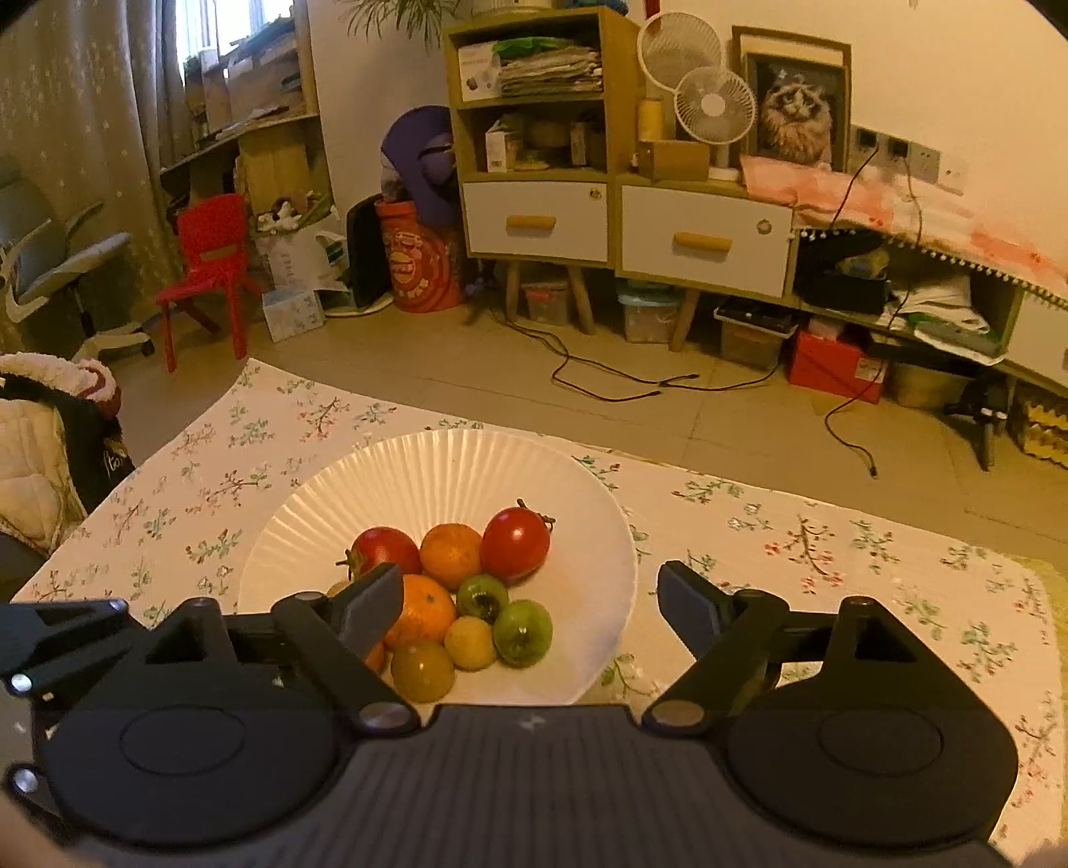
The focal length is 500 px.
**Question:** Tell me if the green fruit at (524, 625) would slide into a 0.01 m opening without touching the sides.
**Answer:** No.

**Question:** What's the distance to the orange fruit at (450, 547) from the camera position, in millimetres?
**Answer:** 257 mm.

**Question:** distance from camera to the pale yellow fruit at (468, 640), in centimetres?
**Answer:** 21.4 cm.

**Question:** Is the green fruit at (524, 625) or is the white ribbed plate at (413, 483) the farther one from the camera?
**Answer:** The white ribbed plate.

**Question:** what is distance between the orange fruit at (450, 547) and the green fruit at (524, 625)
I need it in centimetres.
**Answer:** 7.0 cm.

